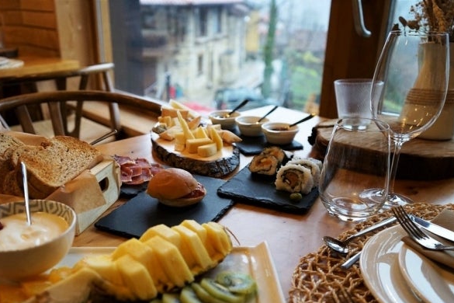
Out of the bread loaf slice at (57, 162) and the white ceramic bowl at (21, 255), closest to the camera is the white ceramic bowl.
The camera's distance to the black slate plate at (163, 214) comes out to 76.6 cm.
